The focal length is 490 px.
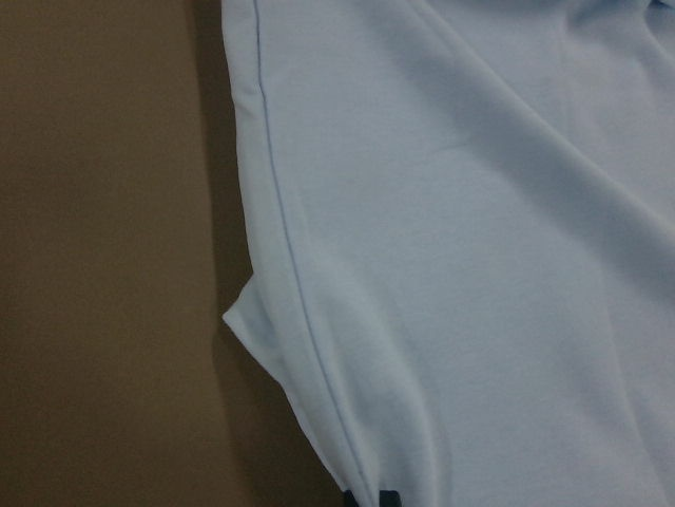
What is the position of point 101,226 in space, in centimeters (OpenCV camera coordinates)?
(-8.4, -1.1, 17.5)

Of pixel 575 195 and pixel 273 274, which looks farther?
pixel 575 195

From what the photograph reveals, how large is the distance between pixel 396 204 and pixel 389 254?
21 millimetres

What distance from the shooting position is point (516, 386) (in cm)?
18.6

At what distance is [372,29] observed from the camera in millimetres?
216

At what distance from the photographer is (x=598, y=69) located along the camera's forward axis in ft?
0.750

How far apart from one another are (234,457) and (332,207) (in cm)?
9.6

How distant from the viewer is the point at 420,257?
0.192 meters

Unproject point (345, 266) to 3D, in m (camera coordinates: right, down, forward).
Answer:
(0.003, 0.004, 0.182)

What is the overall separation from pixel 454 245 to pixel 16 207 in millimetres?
162

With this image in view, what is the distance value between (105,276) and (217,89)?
8.5cm

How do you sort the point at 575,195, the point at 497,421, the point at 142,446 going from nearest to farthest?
the point at 142,446 < the point at 497,421 < the point at 575,195

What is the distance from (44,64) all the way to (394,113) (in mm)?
139

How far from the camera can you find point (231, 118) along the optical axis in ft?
0.640

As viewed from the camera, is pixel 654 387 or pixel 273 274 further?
pixel 654 387

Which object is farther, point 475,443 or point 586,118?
point 586,118

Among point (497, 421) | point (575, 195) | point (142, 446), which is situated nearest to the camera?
point (142, 446)

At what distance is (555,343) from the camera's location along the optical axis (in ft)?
0.631

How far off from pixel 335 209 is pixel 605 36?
16.5 centimetres

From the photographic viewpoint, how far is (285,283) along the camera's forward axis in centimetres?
16.9

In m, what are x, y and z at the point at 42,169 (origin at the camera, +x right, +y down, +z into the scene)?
(-0.107, -0.031, 0.177)

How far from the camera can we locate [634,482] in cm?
18.3

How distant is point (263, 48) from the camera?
20.2 cm
